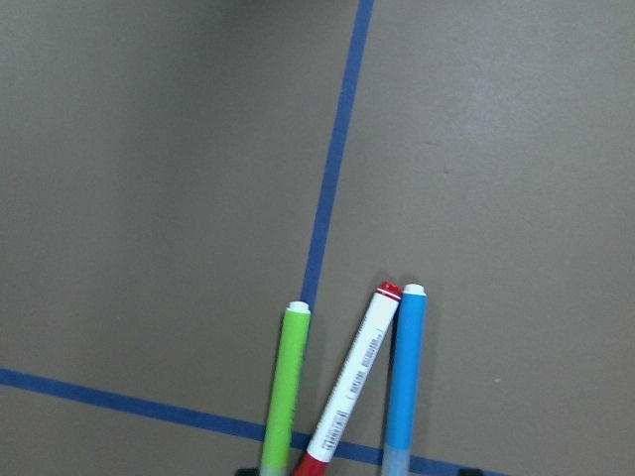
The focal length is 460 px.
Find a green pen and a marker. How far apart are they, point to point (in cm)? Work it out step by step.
Green pen: pixel (296, 319), depth ≈ 27.9 cm
Marker: pixel (384, 301), depth ≈ 27.9 cm
Offset across the image ≈ 5.5 cm
Depth offset = 27.9 - 27.9 = 0.0 cm
Distance = sqrt(offset across the image^2 + depth offset^2) = sqrt(5.5^2 + 0.0^2) = 5.5 cm
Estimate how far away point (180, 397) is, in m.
0.288
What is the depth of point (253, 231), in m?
0.299
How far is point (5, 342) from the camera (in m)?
0.294
